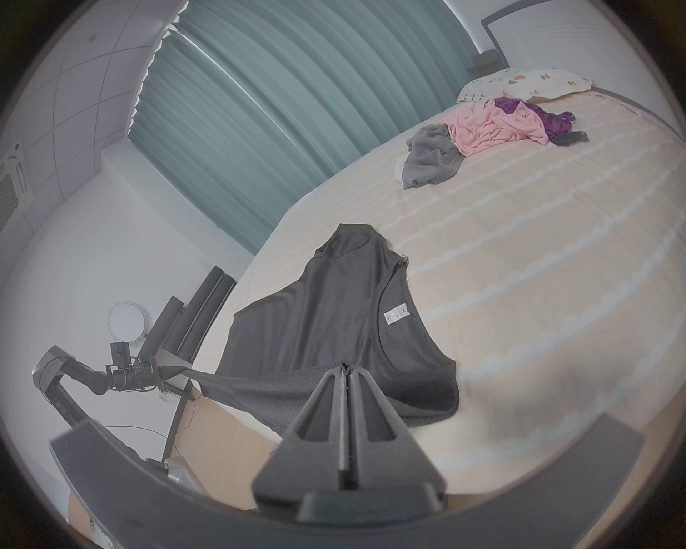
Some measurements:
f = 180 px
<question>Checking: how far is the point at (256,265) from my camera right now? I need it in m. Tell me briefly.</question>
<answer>Seen from the camera, the point at (256,265) lies at a depth of 0.941 m.</answer>
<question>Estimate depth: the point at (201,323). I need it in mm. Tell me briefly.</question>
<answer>The point at (201,323) lies at roughly 1748 mm from the camera.</answer>
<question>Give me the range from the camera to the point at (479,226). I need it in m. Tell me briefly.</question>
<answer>The distance from the camera to the point at (479,226) is 0.232 m.</answer>
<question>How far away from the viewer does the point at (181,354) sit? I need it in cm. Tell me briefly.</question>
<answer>The estimated depth of the point at (181,354) from the camera is 149.3 cm.</answer>
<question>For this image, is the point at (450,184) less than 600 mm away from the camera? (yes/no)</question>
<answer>Yes</answer>
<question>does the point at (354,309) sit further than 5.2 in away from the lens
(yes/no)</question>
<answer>Yes</answer>
